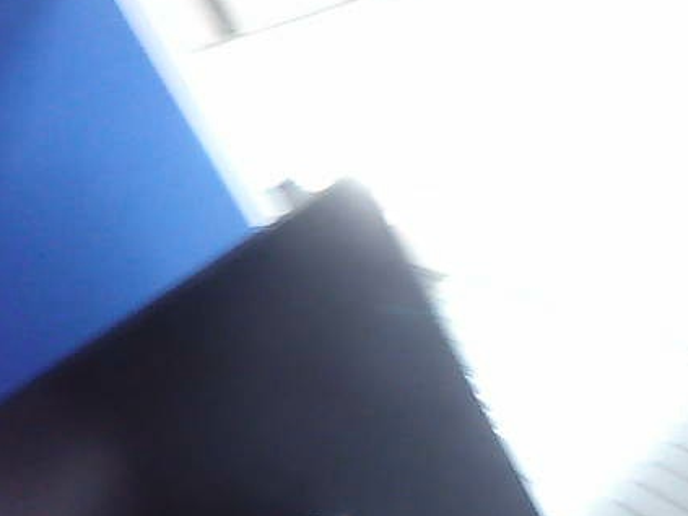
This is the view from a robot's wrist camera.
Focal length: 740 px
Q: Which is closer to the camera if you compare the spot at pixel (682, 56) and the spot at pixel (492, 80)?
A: The closer one is the spot at pixel (682, 56).
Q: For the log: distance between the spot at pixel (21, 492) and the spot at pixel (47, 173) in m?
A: Around 0.23 meters.
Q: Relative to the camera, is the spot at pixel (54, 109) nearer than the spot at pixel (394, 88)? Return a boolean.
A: True
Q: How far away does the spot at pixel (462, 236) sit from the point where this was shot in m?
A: It's 3.00 meters away.
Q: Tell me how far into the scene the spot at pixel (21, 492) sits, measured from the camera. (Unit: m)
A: 0.48 meters.
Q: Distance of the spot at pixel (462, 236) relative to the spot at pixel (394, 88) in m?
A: They're about 0.67 meters apart.
